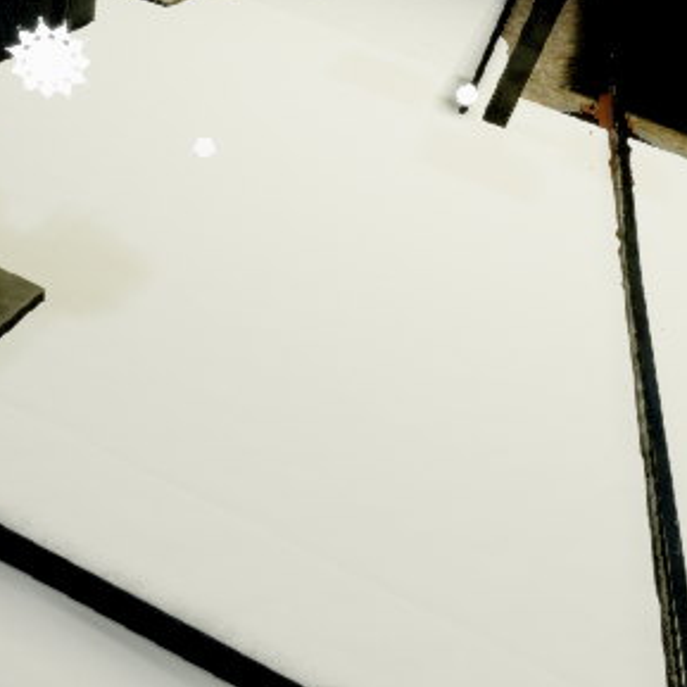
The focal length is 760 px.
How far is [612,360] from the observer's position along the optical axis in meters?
3.66

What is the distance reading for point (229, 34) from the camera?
218 inches

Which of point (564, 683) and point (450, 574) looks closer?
point (564, 683)

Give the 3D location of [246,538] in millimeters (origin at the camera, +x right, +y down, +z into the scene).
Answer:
(-298, 565, 2260)

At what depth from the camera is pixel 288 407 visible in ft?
9.10

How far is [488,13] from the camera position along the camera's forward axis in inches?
350

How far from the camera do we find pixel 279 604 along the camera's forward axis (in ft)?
7.01

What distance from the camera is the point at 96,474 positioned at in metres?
2.24

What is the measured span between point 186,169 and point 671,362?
252 cm

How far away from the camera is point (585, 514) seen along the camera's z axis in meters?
2.86

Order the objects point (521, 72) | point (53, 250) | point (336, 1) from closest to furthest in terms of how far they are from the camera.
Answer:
point (53, 250), point (521, 72), point (336, 1)

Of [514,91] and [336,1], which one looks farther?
[336,1]

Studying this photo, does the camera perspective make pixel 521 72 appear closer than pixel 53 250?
No

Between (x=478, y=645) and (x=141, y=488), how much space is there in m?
1.06

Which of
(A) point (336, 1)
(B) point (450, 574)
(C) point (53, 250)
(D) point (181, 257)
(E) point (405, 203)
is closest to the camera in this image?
(B) point (450, 574)

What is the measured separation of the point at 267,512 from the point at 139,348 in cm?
79

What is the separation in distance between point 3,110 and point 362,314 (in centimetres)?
216

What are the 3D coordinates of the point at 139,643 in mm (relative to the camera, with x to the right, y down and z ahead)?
(-585, 836, 2143)

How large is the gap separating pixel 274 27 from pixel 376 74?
950mm

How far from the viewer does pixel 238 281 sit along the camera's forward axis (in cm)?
322

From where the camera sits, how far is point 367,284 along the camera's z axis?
3.53 metres

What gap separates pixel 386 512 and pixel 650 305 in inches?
89.5

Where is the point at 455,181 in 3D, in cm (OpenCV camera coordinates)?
(65, -99, 465)
